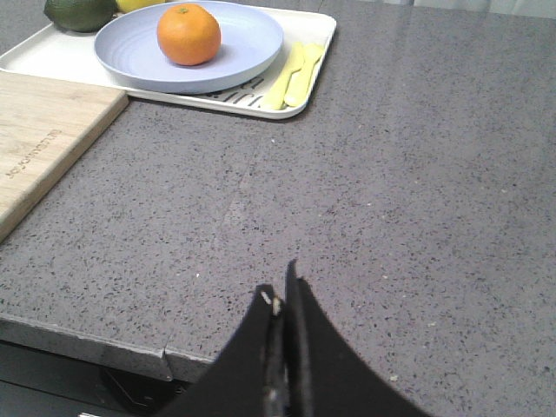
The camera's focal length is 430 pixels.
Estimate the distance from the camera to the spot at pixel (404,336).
about 10.9 inches

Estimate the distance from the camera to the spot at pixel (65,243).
about 13.0 inches

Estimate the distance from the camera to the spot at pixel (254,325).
about 3.5 inches

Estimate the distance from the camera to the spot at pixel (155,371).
about 11.0 inches

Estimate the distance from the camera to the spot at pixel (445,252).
about 12.8 inches

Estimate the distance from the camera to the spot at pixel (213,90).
about 18.3 inches

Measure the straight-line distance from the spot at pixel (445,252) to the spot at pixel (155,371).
about 8.7 inches

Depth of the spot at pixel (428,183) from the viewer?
about 15.0 inches

